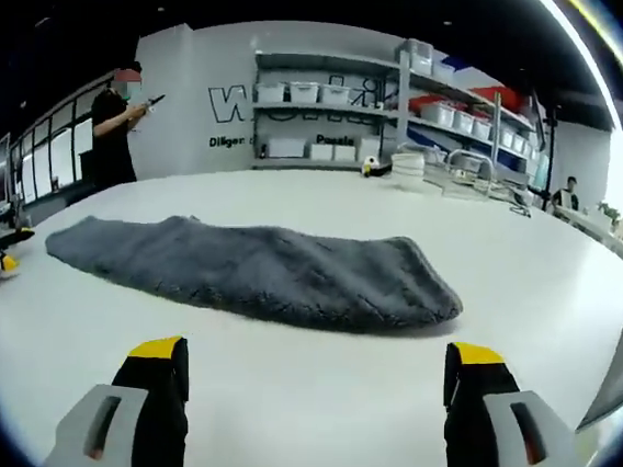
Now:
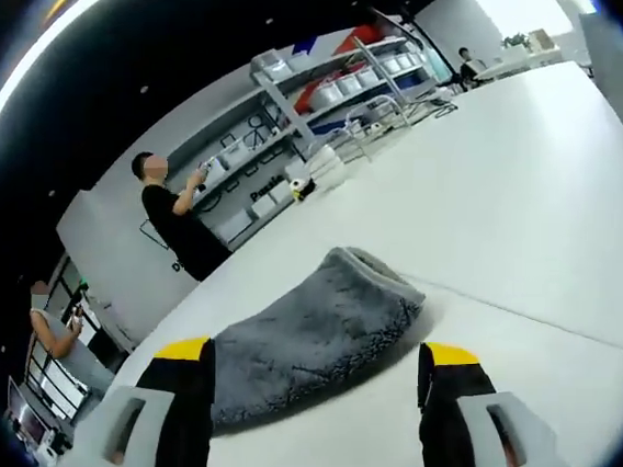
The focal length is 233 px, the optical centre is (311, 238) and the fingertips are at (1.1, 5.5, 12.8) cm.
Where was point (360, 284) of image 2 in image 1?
[423, 274]
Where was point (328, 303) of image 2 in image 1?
[393, 269]
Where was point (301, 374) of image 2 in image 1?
[364, 304]
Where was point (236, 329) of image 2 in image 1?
[290, 234]
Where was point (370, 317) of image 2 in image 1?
[426, 298]
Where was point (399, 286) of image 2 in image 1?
[451, 293]
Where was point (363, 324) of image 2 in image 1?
[421, 299]
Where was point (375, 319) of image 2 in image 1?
[430, 301]
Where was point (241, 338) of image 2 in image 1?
[298, 244]
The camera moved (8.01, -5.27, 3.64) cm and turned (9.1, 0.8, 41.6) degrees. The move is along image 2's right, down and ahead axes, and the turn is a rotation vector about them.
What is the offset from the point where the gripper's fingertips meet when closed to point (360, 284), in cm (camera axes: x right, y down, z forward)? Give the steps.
Same point in image 1: (423, 274)
Lens distortion: too large to triangulate
Depth: about 18.2 cm
Right of the camera = (x - centre x) * depth / focal length = (360 - 311) * 18.2 / 233 = 3.8 cm
Down from the camera = (y - centre y) * depth / focal length = (284 - 238) * 18.2 / 233 = 3.6 cm
Offset = (right, down, depth) - fingertips = (3.8, 3.6, 18.2) - (1.1, 5.5, 12.8) = (2.7, -1.9, 5.4) cm
Would closing now pinch that exact spot? no
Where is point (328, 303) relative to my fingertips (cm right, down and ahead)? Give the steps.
Same point in image 1: (393, 269)
Lens distortion: small
With the camera's turn undone = (393, 269) rotated by (-9.1, -0.8, -41.6) degrees = (403, 242)
Shift in x = 403 - 328 = 75 px
Pixels from centre = 403 - 311 = 92 px
Depth = (focal length * move right - pixels from centre * move ahead) / shift = (233 * 8.01 - 92 * 3.64) / 75 = (1866.33 - 334.88) / 75 = 1531.45 / 75 = 20.4 cm
Right of the camera: about 1.6 cm
Down from the camera: about 5.9 cm
Offset = (right, down, depth) - fingertips = (1.6, 5.9, 20.4) - (1.1, 5.5, 12.8) = (0.5, 0.4, 7.6) cm
Would closing now pinch that exact spot? no
